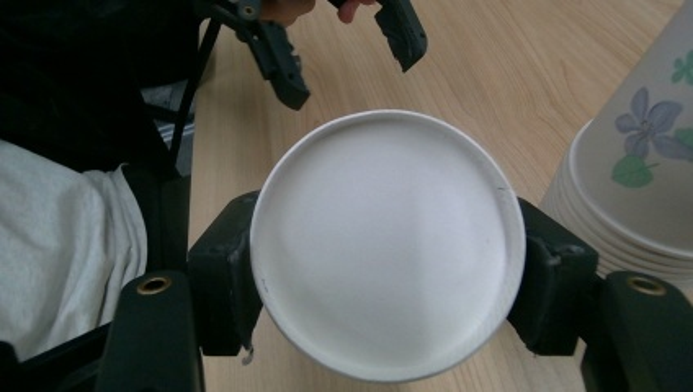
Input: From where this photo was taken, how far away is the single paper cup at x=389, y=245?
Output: The camera is 7.6 centimetres from the single paper cup at x=389, y=245.
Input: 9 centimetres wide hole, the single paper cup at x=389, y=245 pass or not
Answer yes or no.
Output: Yes.
